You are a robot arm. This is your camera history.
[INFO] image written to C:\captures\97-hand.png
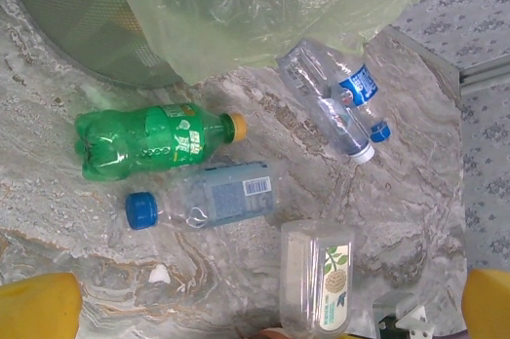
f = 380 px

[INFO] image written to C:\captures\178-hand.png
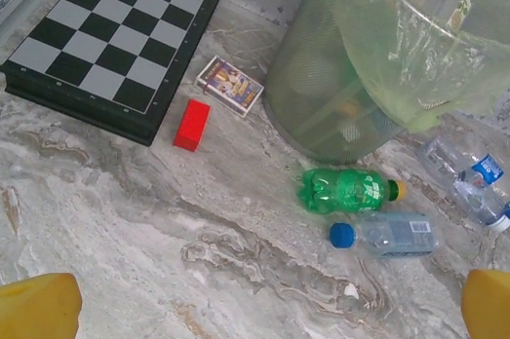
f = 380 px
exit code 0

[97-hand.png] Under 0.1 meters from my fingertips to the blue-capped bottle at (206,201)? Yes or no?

no

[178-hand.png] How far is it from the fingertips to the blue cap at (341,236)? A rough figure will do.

Around 0.41 meters, I'd say.

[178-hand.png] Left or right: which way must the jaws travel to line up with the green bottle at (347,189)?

Right, judging by the image.

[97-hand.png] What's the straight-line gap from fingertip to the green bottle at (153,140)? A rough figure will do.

approx 0.26 meters

